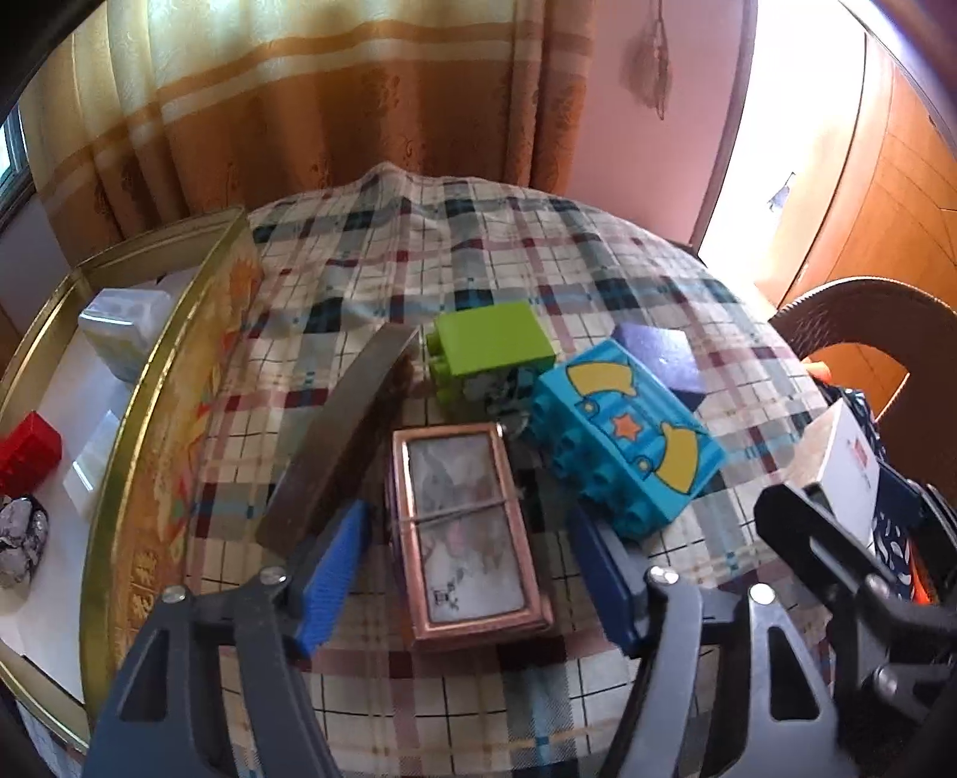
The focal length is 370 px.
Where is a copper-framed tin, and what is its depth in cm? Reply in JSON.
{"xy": [460, 533], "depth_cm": 10.4}
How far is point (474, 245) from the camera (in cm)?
21.5
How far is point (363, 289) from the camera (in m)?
0.194
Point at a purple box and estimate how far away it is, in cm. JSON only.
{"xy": [663, 352], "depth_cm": 14.3}
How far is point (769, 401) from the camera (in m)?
0.142
